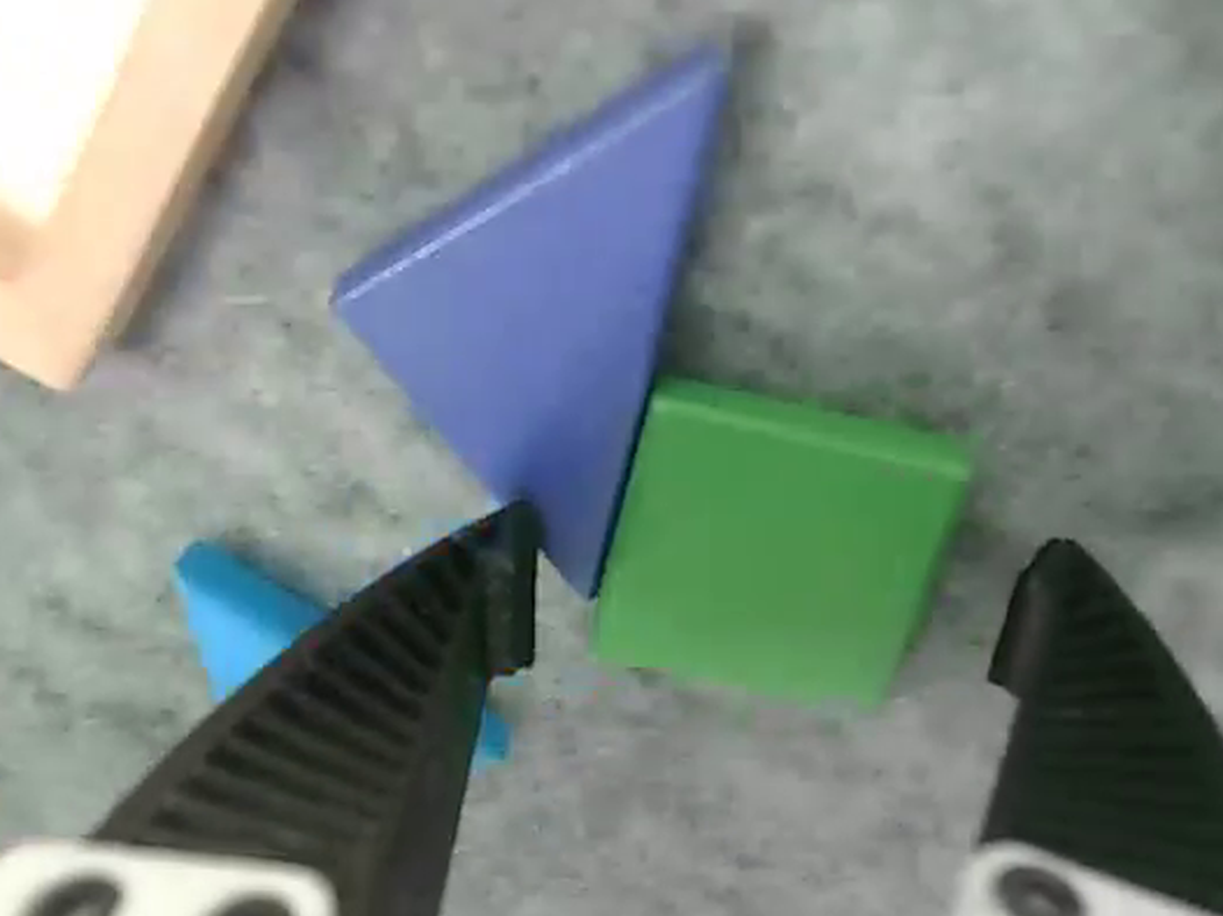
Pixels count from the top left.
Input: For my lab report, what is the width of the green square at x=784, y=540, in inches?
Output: Roughly 1.3 in.
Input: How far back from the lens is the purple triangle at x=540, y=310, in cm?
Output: Depth: 10.3 cm.
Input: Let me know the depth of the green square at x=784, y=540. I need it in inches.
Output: The camera is 4.4 in from the green square at x=784, y=540.
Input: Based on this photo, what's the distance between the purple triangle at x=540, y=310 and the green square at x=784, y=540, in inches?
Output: About 1.4 in apart.
